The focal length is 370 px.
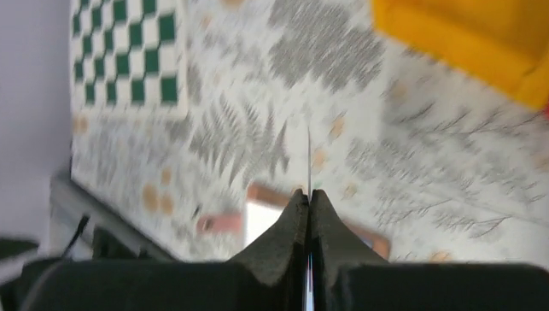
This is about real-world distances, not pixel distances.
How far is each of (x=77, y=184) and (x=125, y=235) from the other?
7.44 inches

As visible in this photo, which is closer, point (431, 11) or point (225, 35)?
point (431, 11)

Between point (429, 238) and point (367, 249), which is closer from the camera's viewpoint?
point (367, 249)

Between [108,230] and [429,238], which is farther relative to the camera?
[108,230]

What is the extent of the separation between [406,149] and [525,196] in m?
0.09

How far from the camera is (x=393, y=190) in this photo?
0.28 metres

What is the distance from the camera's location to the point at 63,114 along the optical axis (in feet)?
2.41

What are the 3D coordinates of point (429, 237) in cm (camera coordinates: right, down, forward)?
(11.7, 6.2, 26.8)

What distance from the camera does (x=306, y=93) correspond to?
1.091 feet

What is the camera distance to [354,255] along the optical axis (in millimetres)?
79

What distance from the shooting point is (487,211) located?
239mm

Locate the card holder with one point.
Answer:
(260, 216)

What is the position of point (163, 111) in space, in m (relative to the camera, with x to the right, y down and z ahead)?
(-0.140, -0.056, 0.487)

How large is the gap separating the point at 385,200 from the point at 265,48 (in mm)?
186

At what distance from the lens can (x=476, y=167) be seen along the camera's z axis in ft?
0.79

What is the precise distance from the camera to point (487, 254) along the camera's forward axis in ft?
0.79

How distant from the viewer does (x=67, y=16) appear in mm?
709

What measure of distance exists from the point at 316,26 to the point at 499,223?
21.3 centimetres
